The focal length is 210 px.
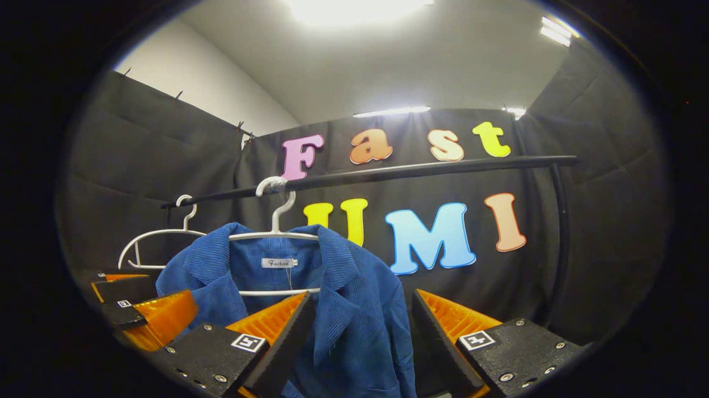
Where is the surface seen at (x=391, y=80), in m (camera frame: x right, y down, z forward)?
(0.423, -1.598, 1.943)

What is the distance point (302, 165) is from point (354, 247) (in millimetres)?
862

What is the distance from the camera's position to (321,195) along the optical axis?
967 mm

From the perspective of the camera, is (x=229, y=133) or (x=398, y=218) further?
(x=229, y=133)

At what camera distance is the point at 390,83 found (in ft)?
6.598

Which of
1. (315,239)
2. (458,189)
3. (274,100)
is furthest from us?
(274,100)

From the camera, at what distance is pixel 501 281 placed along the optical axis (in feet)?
1.962

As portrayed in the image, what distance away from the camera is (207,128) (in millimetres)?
930

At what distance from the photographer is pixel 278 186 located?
0.276m

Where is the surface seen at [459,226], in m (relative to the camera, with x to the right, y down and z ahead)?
(0.426, 0.127, 0.728)

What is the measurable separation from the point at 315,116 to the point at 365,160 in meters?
2.077

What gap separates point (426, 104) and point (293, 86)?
1753 mm

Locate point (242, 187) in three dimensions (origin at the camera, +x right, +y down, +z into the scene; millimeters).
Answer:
(-668, -81, 1053)

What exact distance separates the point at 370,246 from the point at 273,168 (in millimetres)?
741

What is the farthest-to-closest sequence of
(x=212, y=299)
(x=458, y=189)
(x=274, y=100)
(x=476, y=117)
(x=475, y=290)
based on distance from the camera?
(x=274, y=100) → (x=476, y=117) → (x=458, y=189) → (x=475, y=290) → (x=212, y=299)

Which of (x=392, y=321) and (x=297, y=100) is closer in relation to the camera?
(x=392, y=321)

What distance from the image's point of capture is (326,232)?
0.273 m

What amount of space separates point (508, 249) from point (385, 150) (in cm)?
79.7

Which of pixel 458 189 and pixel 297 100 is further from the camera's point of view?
pixel 297 100

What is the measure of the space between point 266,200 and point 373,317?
93.8 centimetres

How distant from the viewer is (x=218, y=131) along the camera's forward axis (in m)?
1.019

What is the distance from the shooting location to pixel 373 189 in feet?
2.976

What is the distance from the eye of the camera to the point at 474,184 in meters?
0.779
